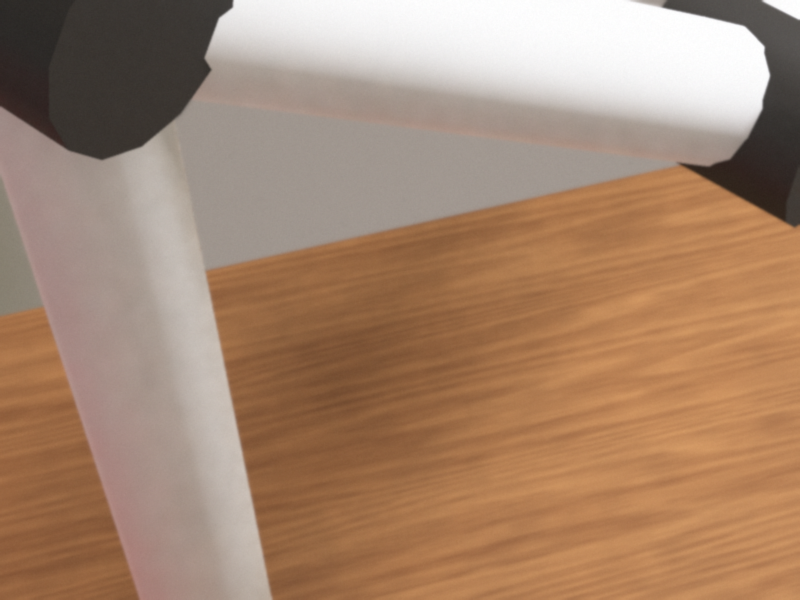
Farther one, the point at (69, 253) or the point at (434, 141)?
point at (434, 141)

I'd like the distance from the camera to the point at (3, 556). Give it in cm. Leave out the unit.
90.4

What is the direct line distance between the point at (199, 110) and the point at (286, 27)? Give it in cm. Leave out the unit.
163.7

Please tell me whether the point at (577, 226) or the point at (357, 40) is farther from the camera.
point at (577, 226)

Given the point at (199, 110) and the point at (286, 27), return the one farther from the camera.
point at (199, 110)

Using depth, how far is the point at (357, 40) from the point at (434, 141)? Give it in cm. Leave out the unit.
157.3

